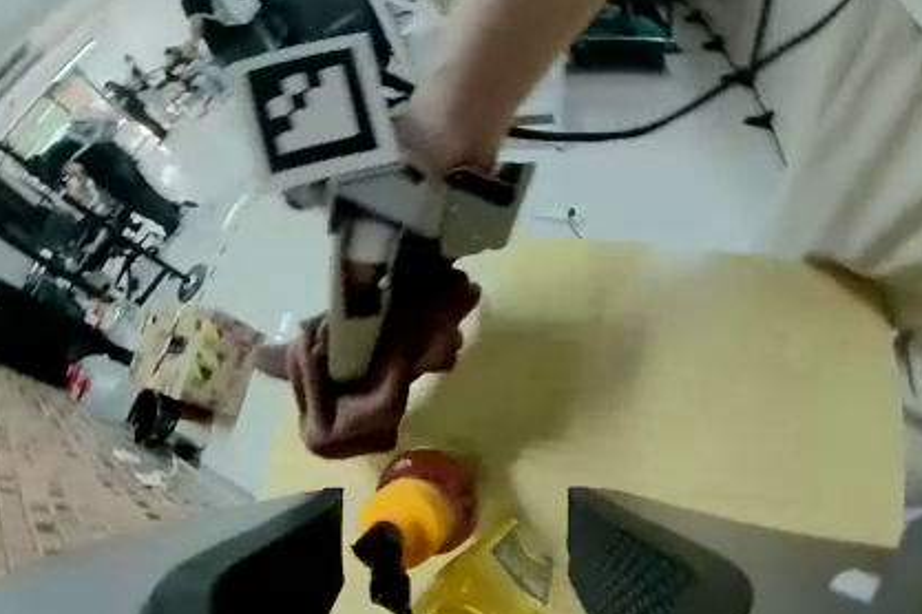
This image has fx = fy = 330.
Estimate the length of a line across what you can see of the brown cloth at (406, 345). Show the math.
Actual span ≈ 14.7 cm
Opposite edges: (298, 418), (478, 297)
Apparent span = sqrt((478 - 298)^2 + (418 - 297)^2) = 217 px
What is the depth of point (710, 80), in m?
1.316
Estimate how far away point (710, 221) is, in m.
1.058
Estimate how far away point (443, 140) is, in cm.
16.9
